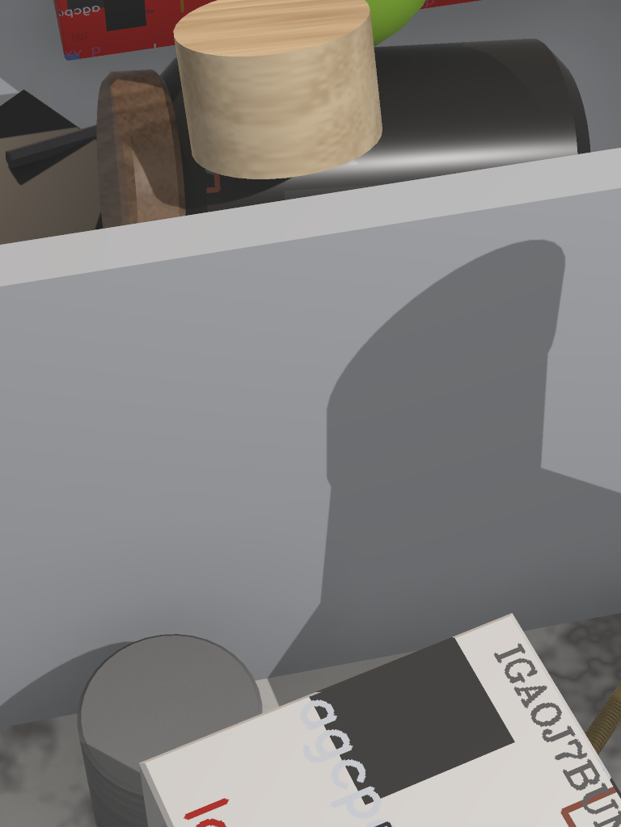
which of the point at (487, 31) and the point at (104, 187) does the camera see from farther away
The point at (487, 31).

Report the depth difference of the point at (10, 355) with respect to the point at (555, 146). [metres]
Around -0.138 m.

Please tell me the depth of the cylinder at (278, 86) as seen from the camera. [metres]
Around 0.490 m.

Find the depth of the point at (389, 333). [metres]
Around 0.440 m.

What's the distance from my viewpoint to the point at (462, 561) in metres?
Around 0.518 m.

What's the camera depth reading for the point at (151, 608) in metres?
Around 0.505 m.

